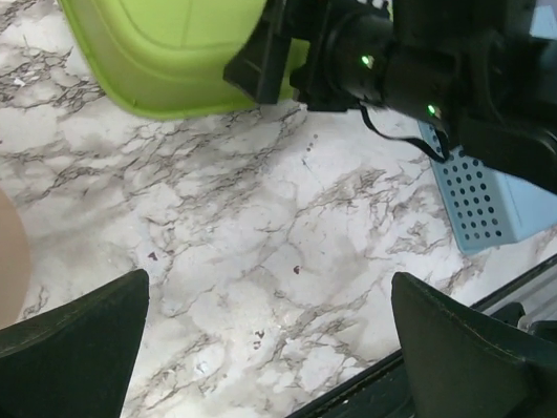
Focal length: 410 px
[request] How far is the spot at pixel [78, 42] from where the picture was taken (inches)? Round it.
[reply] 16
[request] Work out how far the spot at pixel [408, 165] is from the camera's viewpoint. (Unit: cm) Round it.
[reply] 53
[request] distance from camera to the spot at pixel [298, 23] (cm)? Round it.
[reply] 30
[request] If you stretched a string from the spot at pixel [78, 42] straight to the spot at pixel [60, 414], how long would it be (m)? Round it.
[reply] 0.40
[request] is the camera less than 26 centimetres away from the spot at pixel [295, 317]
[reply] no
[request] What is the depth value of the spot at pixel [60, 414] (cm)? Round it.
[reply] 9
